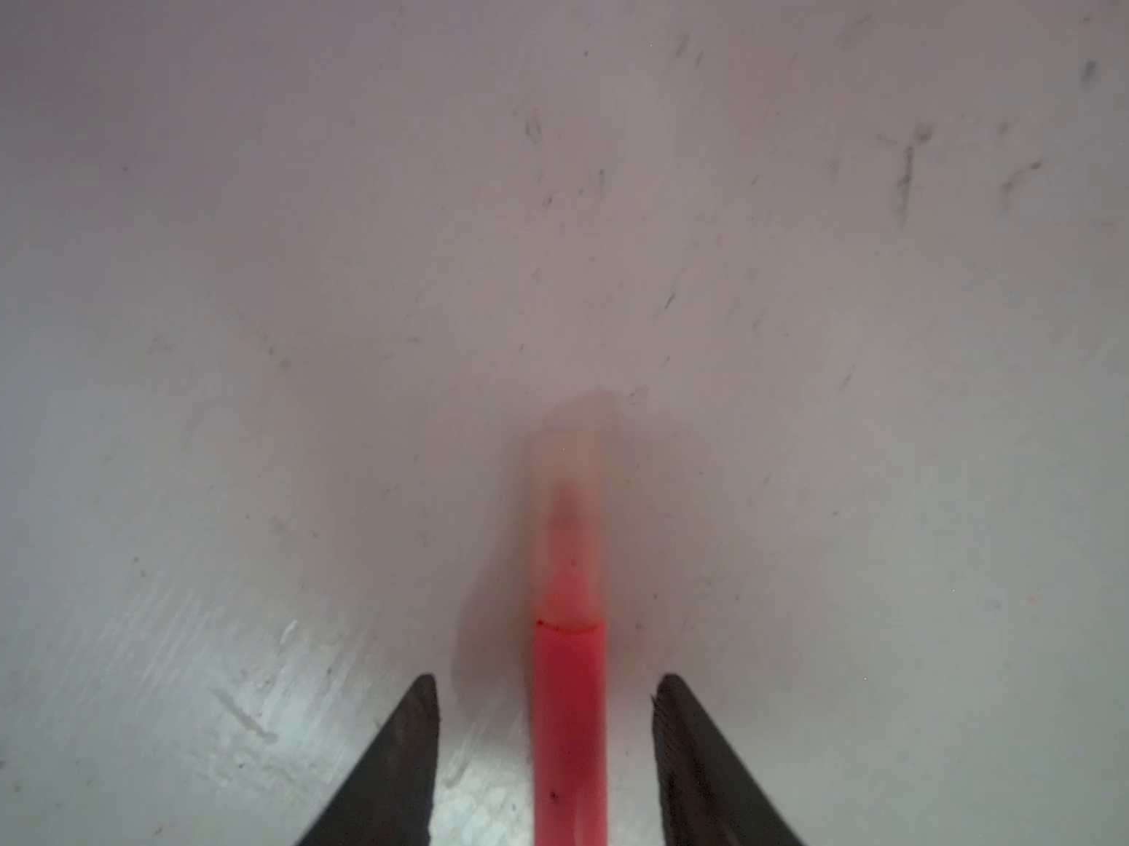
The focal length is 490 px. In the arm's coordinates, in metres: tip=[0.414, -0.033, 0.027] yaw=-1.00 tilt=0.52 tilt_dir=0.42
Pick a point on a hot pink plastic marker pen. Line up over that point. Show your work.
Hot pink plastic marker pen: pixel (577, 769)
Going straight down, the gripper lands at: (543, 710)
Offset right in the image ≈ 0.007 m
Offset up in the image ≈ -0.011 m
Image right, in the arm's axes = (cos(yaw), sin(yaw)) = (cos(-1.00), sin(-1.00)) = (0.540, -0.841)
Image up, in the arm's axes = (-sin(yaw), cos(yaw)) = (0.841, 0.540)
Move = offset right × image right + offset up × image up = 0.007 × (0.540, -0.841) + (-0.011) × (0.841, 0.540) = (-0.005, -0.012) m
Goal = tip + move = (0.414, -0.033) + (-0.005, -0.012) = (0.409, -0.045) m
Length of the move = √((-0.005)² + (-0.012)²) = 0.013 m
Lined up already (within 0.02 m)? 0.013 < 0.02, so yes
